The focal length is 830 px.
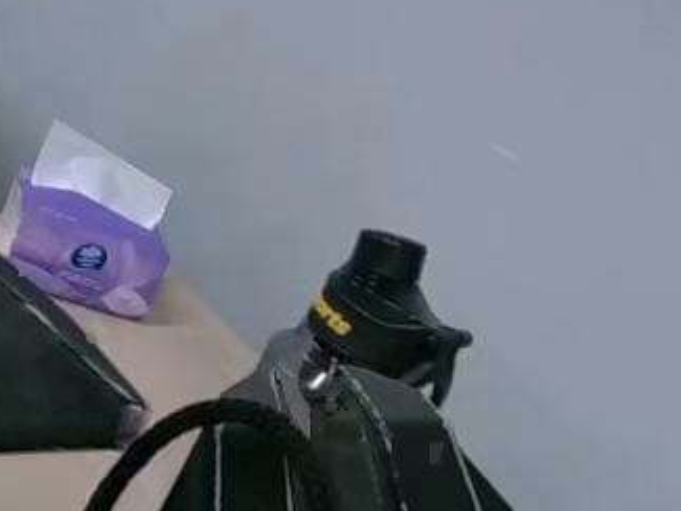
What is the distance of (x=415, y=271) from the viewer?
16.91 inches

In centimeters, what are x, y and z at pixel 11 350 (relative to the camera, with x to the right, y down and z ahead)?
(-4.2, 1.2, 10.0)

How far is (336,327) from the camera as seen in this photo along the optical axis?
40.8 cm

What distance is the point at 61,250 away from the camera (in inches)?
24.23

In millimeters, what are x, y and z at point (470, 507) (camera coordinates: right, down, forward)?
(11, 21, 69)

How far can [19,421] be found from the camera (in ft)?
0.33

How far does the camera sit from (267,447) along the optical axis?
7.5cm

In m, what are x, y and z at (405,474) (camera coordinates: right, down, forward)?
(0.005, 0.019, 0.070)

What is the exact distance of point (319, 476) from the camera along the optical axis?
0.234 feet

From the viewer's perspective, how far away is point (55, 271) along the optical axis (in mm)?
618

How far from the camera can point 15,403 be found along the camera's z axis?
0.10 m

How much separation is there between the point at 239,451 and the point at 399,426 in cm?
1.5

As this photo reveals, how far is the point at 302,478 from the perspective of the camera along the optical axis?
7.1 centimetres
